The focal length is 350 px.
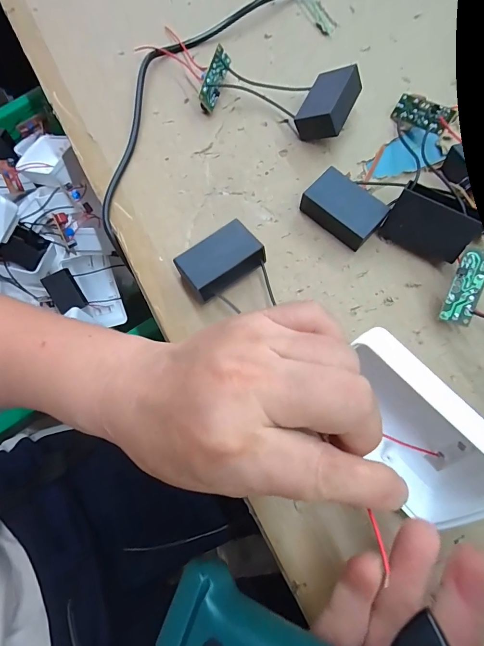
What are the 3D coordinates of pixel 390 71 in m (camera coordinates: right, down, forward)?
(0.115, -0.194, 0.269)

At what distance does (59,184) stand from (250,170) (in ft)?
0.830

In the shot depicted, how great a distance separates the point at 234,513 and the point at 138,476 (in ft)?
0.344

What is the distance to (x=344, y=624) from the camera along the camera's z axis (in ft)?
0.475

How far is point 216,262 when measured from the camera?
7.98 inches

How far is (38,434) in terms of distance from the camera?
39.3 cm

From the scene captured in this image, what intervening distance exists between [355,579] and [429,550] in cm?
3.3

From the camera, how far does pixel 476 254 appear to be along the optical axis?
0.651 feet

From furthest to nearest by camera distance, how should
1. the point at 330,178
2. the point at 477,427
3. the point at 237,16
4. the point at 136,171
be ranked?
1. the point at 237,16
2. the point at 136,171
3. the point at 330,178
4. the point at 477,427

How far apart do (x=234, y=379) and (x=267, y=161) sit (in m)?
0.188

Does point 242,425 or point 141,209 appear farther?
point 141,209

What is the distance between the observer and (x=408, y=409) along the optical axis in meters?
0.165

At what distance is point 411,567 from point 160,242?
0.704ft

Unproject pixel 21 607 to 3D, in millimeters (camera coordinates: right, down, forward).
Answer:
(-153, 198, 243)

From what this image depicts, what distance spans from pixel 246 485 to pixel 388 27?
1.172ft

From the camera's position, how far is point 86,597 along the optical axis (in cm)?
30.3

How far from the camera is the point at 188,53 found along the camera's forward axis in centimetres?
28.1

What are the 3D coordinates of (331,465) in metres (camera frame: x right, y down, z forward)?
(0.031, 0.049, 0.121)

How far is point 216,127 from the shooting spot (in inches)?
10.16

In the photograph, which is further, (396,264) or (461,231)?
(396,264)

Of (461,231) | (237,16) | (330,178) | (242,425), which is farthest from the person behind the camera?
(237,16)

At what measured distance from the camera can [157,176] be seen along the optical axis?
24.7cm

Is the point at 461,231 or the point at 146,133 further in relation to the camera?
the point at 146,133
